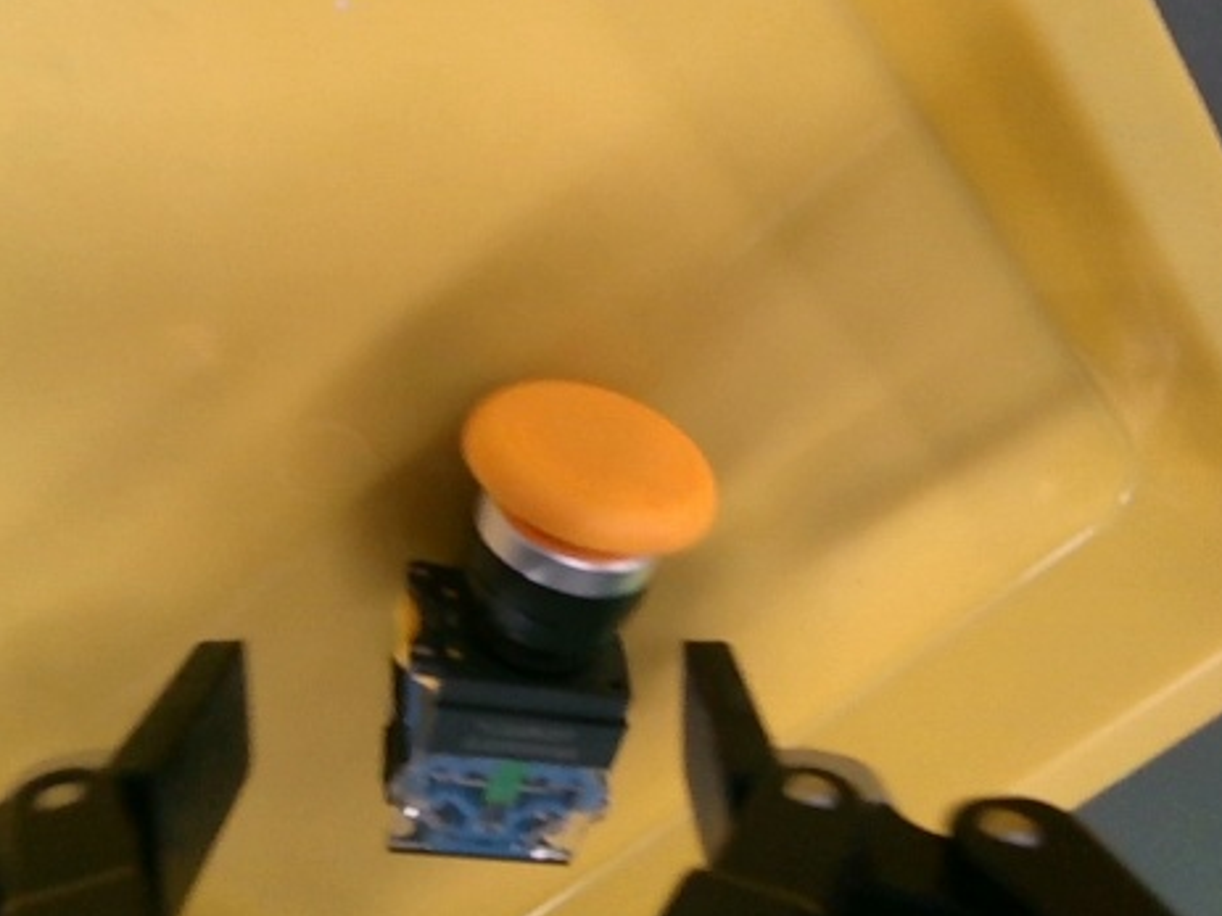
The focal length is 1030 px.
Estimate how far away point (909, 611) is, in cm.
20.2
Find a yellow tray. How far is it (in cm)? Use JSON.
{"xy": [180, 96], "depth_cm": 14.5}
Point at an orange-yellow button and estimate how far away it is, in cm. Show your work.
Pixel: (581, 465)
Edge pixels: (464, 427), (717, 511)
Span in pixels = sqrt((717 - 464)^2 + (511 - 427)^2) = 267 px
True span: about 3.9 cm
Depth = focal length * true span / span in pixels = 1030 * 3.9 / 267 = 15.0 cm
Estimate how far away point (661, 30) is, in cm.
15.0
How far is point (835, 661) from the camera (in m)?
0.205
